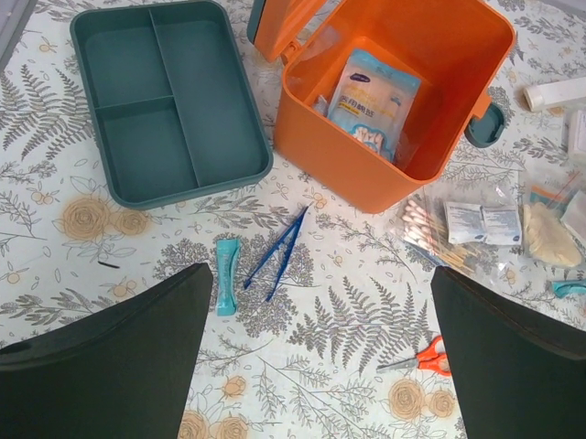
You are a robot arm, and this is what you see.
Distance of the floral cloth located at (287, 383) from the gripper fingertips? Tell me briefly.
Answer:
Distance is 0.270 meters.
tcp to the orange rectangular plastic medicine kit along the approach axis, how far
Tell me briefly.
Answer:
0.364 meters.
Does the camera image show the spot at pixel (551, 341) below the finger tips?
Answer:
Yes.
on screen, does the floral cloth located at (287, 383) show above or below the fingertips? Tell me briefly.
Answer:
In the shot, the floral cloth located at (287, 383) is below the fingertips.
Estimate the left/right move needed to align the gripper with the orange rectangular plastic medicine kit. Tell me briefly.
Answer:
0.133 meters to the right, roughly.
